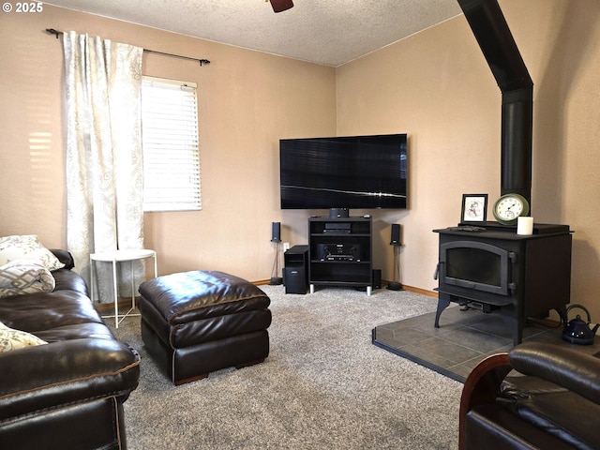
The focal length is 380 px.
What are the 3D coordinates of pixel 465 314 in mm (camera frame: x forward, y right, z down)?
(3309, 1442, 780)

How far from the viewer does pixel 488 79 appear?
3355mm

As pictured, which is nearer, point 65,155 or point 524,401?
point 524,401

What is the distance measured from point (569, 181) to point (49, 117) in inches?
168

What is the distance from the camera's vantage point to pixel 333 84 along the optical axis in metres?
5.04

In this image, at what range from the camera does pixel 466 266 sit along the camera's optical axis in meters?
2.80

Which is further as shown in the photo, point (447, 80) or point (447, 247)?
point (447, 80)

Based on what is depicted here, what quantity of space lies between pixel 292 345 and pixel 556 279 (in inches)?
74.9

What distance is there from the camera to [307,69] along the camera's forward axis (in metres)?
4.79

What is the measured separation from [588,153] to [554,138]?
0.27 m

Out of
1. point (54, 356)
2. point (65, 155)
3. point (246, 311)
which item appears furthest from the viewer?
point (65, 155)

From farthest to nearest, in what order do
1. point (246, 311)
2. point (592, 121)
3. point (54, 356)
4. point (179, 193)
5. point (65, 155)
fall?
point (179, 193) → point (65, 155) → point (592, 121) → point (246, 311) → point (54, 356)

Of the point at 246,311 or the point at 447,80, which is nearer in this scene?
the point at 246,311

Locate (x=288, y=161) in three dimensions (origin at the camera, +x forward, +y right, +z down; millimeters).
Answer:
(4320, -133, -720)

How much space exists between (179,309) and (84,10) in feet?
9.74

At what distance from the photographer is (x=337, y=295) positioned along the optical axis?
4.06 meters

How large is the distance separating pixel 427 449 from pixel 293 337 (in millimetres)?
1426

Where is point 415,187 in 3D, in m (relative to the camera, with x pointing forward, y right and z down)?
(4.13, 1.26, -0.40)

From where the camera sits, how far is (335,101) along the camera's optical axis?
508 centimetres

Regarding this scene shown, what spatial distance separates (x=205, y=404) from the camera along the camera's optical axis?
76.4 inches

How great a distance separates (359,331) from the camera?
2973 mm

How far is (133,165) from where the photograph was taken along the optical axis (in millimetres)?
3611

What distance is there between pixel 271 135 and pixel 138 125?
1526mm
